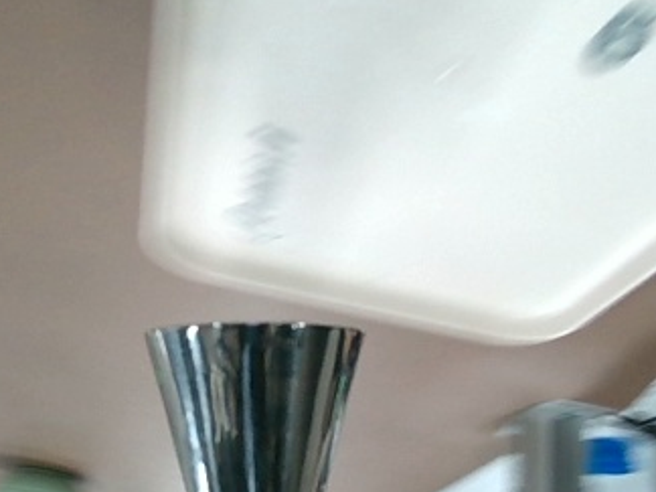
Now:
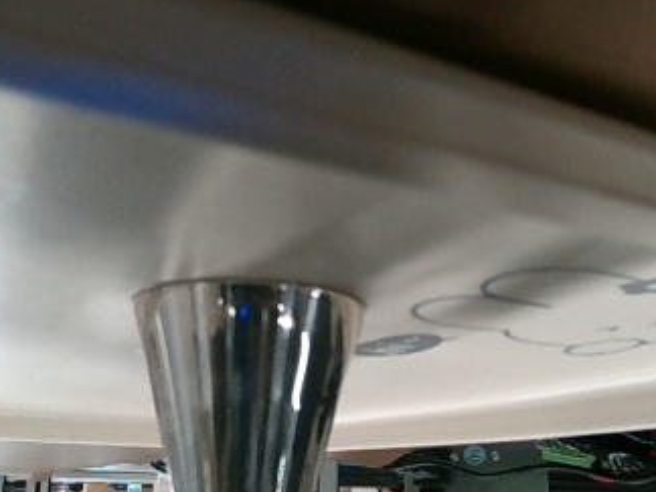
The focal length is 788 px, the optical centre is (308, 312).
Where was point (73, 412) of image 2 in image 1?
[367, 272]
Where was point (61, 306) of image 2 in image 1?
out of view
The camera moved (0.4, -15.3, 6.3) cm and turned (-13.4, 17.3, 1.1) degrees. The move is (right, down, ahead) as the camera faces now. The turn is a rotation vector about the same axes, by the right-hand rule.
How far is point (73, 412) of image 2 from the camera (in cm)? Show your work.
Same point in image 1: (367, 272)
Lens distortion: small
Corrected for the turn = (367, 272) rotated by (13.4, -17.3, -1.1) degrees = (119, 78)
Shift in y = 78 − 412 = -334 px
Pixels from centre = 78 − 312 = -234 px
Depth = (focal length × move down − pixels from centre × move ahead) / shift = (788 × (-15.3) − (-234) × 6.3) / (-334) = (-12056.4 − (-1474.2)) / (-334) = -10582.2 / (-334) = 31.7 cm
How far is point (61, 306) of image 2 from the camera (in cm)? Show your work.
Same point in image 1: out of view, so can't triangulate
Estimated depth ≈ 14.4 cm
